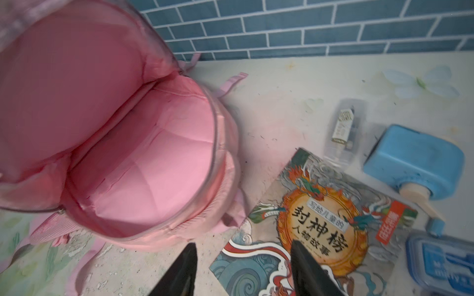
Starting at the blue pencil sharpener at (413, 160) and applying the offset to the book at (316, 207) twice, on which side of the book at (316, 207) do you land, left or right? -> left
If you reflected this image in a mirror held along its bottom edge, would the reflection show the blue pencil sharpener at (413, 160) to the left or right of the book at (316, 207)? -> right
